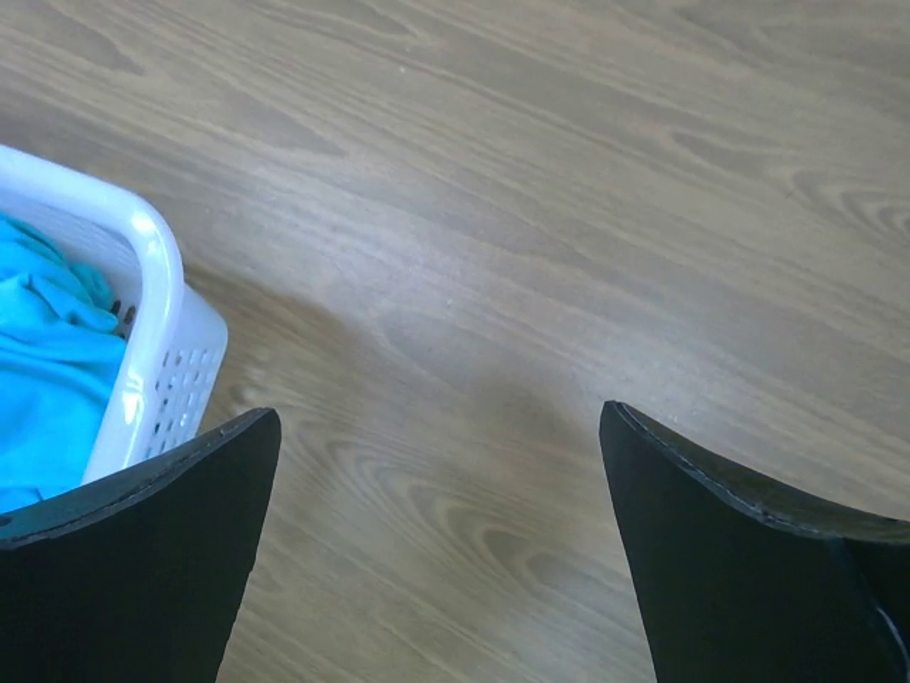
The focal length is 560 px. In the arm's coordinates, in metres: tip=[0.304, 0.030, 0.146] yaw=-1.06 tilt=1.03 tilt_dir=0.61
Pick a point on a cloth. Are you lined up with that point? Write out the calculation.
Cloth: at (61, 349)
Spot straight below the gripper: (488, 423)
Error right in the picture: about -0.189 m
Error up in the picture: about 0.035 m
Picture right, in the arm's axes = (cos(yaw), sin(yaw)) = (cos(-1.06), sin(-1.06)) = (0.489, -0.872)
Picture up, in the arm's axes = (-sin(yaw), cos(yaw)) = (0.872, 0.489)
Move = error right * picture right + error up * picture up = -0.189 * (0.489, -0.872) + 0.035 * (0.872, 0.489) = (-0.062, 0.182) m
Goal = tip + move = (0.304, 0.030) + (-0.062, 0.182) = (0.242, 0.212) m
Length of the move = sqrt((-0.062)^2 + 0.182^2) = 0.192 m
Lined up (within 0.02 m)? 0.192 >= 0.02, so no
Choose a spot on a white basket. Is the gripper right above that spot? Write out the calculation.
White basket: at (105, 228)
Spot straight below the gripper: (488, 423)
Error right in the picture: about -0.123 m
Error up in the picture: about 0.068 m
Picture right, in the arm's axes = (cos(yaw), sin(yaw)) = (cos(-1.06), sin(-1.06)) = (0.489, -0.872)
Picture up, in the arm's axes = (-sin(yaw), cos(yaw)) = (0.872, 0.489)
Move = error right * picture right + error up * picture up = -0.123 * (0.489, -0.872) + 0.068 * (0.872, 0.489) = (-0.001, 0.141) m
Goal = tip + move = (0.304, 0.030) + (-0.001, 0.141) = (0.303, 0.171) m
Length of the move = sqrt((-0.001)^2 + 0.141^2) = 0.141 m
Lined up (within 0.02 m)? 0.141 >= 0.02, so no
